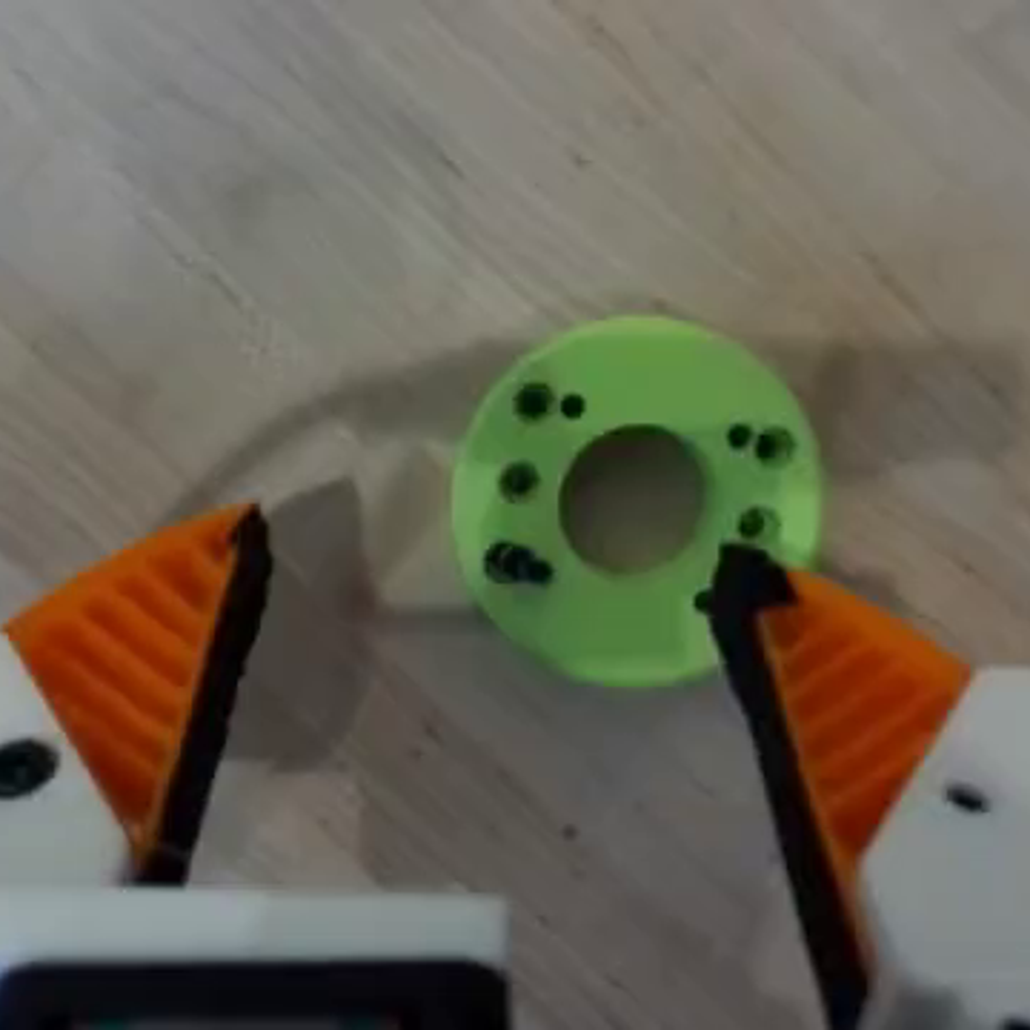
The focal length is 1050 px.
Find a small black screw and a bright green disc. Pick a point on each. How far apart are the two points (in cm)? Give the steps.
Small black screw: pixel (533, 399), depth ≈ 25.0 cm
Bright green disc: pixel (653, 373), depth ≈ 24.3 cm
Difference across the image ≈ 2.8 cm
Depth difference = 25.0 − 24.3 = 0.7 cm
Straight-line distance = √(difference across the image² + depth difference²) = √(2.8² + 0.7²) = 2.9 cm
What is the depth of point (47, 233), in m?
0.260
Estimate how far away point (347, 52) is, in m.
0.258
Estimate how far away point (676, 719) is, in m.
0.269
